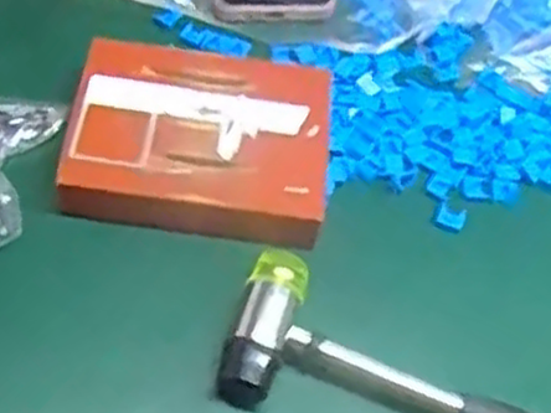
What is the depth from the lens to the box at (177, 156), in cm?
49.1
